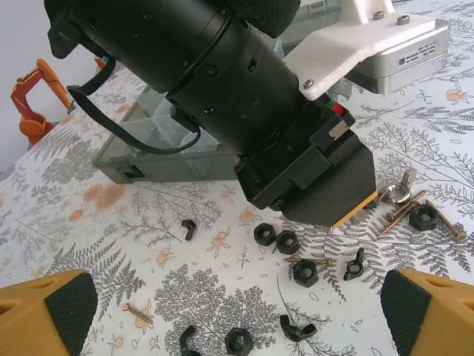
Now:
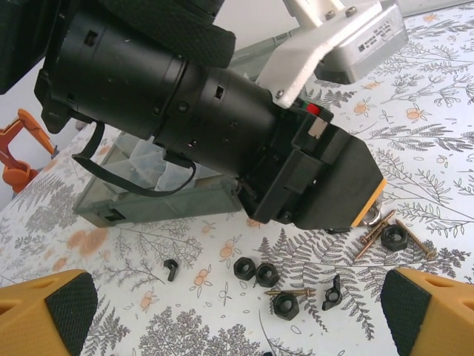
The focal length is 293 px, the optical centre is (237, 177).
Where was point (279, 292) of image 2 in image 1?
[299, 260]
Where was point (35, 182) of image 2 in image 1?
[51, 135]
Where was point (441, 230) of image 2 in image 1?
[473, 214]
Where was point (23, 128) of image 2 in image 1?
[41, 79]
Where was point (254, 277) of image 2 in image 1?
[274, 243]
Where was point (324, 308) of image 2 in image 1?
[345, 279]
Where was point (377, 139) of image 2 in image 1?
[412, 119]
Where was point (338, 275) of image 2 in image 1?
[362, 248]
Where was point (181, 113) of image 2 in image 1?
moved
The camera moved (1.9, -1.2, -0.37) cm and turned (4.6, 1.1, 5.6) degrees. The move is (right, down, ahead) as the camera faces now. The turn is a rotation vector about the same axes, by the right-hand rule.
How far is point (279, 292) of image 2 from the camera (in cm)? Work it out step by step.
Match in image 1: (299, 260)
Lens distortion: small
With the camera's turn undone = (299, 260) rotated by (-4.6, -1.1, -5.6) degrees = (304, 279)
Shift in x = 304 - 279 = 25 px
Pixels from centre = 304 - 237 = 67 px
Depth = (focal length * move right - pixels from centre * move ahead) / shift = (293 * 1.9 - 67 * (-0.37)) / 25 = (556.7 - (-24.79)) / 25 = 581.49 / 25 = 23.3 cm
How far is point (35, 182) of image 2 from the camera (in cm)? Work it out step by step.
Match in image 1: (51, 135)
Lens distortion: small
With the camera's turn undone = (51, 135) rotated by (-4.6, -1.1, -5.6) degrees = (42, 177)
Shift in x = 42 - 35 = 7 px, too small to triangulate
Estimated depth ≈ 63.1 cm
